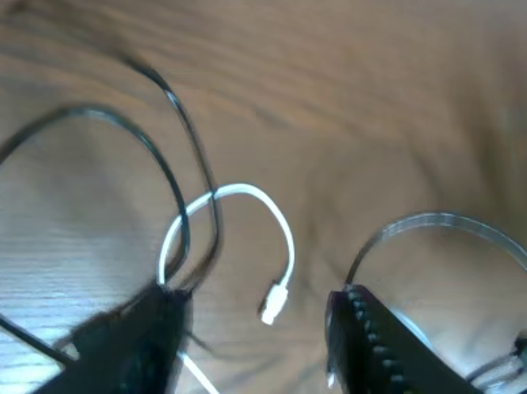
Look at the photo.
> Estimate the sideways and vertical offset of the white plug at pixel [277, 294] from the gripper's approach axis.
right by 14 millimetres; down by 170 millimetres
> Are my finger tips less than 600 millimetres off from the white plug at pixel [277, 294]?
yes
